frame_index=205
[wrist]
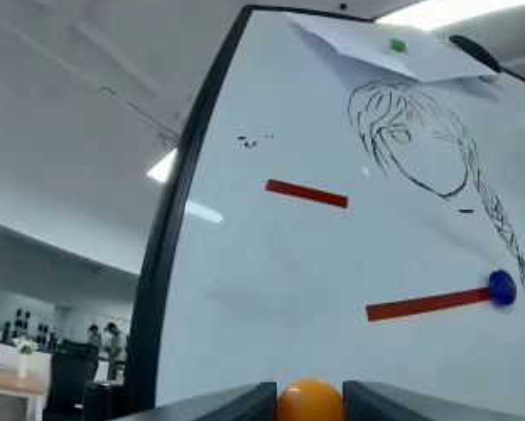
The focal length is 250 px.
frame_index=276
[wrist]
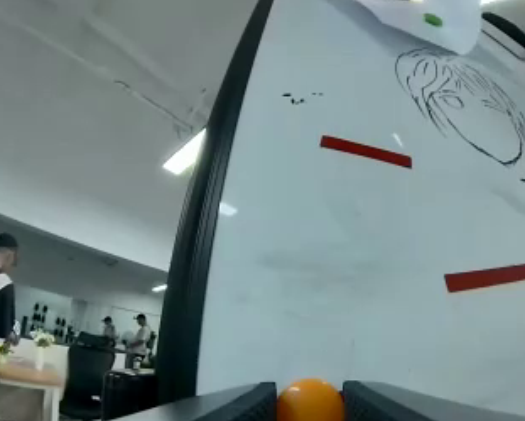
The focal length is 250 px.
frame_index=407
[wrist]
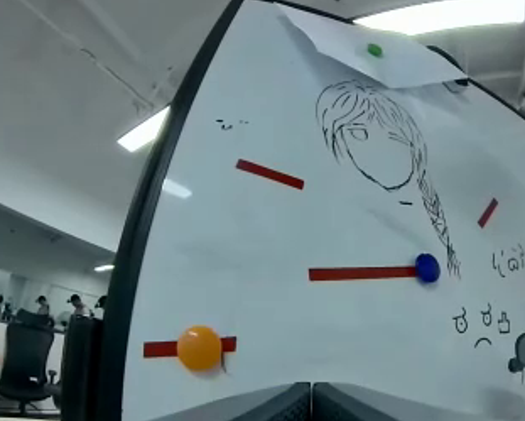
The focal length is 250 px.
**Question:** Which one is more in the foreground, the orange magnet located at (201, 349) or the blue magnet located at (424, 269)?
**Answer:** orange magnet

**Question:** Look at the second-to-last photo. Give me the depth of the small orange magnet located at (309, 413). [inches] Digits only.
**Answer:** 3.6

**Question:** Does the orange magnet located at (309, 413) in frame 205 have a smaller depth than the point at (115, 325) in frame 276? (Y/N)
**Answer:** Y

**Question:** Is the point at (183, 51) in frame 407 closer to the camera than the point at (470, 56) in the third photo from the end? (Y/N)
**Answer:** N

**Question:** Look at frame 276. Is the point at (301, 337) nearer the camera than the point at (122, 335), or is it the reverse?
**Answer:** point at (301, 337)

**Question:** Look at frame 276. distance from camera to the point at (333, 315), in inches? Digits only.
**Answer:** 4.3

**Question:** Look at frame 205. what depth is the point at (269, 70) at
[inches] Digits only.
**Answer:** 11.5

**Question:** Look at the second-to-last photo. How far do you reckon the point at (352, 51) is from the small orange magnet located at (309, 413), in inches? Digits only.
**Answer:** 12.0

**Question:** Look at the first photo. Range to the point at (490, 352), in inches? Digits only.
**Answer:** 4.7

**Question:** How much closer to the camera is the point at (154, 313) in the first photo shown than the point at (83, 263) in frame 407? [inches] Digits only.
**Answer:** 118.6

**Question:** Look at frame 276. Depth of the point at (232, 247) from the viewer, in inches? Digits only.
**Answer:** 5.2

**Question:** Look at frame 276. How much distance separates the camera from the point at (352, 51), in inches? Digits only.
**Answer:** 9.4

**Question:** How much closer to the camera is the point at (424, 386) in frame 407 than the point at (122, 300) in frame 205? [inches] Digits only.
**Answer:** 118.3

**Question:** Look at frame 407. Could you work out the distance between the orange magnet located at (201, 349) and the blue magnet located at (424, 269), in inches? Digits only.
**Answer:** 7.9

